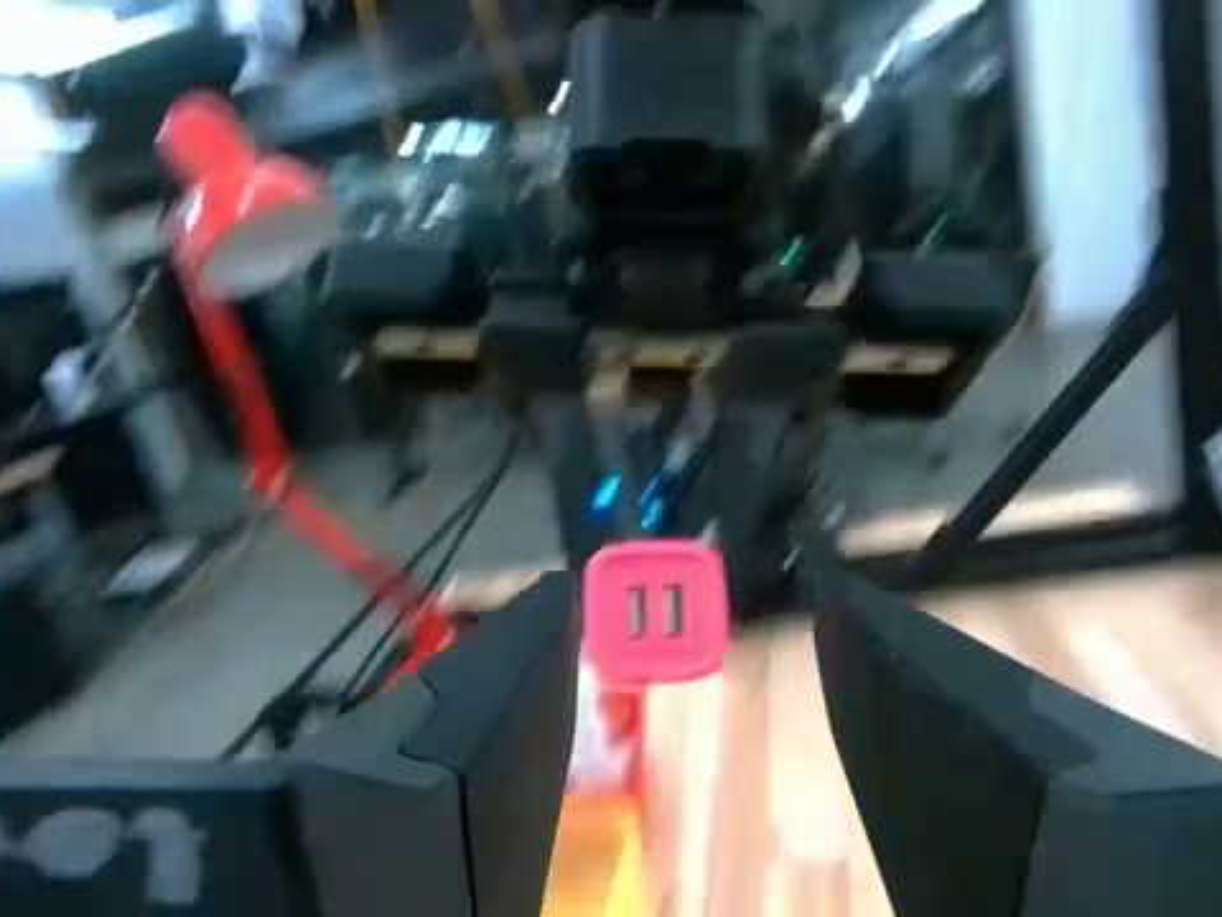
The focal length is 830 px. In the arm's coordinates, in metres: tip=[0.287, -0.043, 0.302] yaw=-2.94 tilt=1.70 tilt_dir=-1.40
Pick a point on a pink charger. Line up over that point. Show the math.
Pink charger: at (653, 576)
Going straight down, the gripper lands: below the picture
Gap right in the picture ~ -0.009 m
Gap up in the picture ~ 0.087 m
Picture right, in the arm's axes = (cos(yaw), sin(yaw)) = (cos(-2.94), sin(-2.94)) = (-0.980, -0.200)
Picture up, in the arm's axes = (-sin(yaw), cos(yaw)) = (0.200, -0.980)
Move = gap right * picture right + gap up * picture up = -0.009 * (-0.980, -0.200) + 0.087 * (0.200, -0.980) = (0.026, -0.083) m
Target = tip + move = (0.287, -0.043) + (0.026, -0.083) = (0.313, -0.126) m
Length of the move = sqrt(0.026**2 + (-0.083)**2) = 0.087 m
Lined up to begin with (within 0.02 m)? 0.087 >= 0.02, so no
